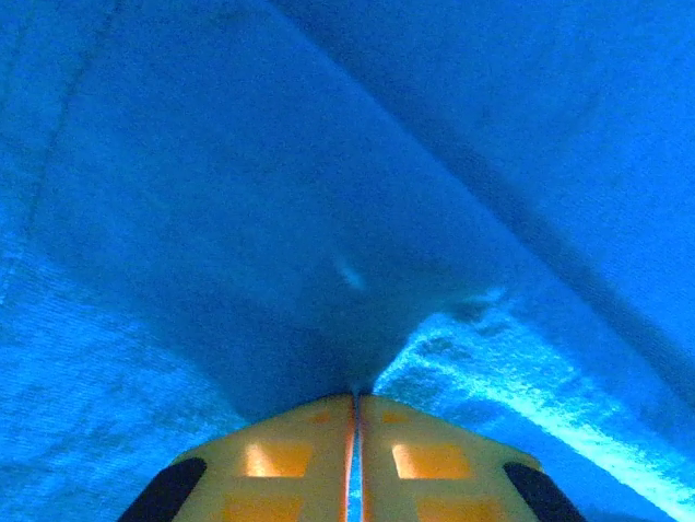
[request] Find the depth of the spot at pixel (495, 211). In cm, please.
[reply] 7.5 cm.
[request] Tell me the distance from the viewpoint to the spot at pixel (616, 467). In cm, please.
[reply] 9.4 cm.
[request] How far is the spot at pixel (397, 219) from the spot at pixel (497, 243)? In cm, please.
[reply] 1.8 cm.
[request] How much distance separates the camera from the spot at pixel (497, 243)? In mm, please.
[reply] 72 mm.
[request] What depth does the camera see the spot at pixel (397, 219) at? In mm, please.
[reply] 68 mm.
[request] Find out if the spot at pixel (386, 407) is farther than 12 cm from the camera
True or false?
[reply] False.
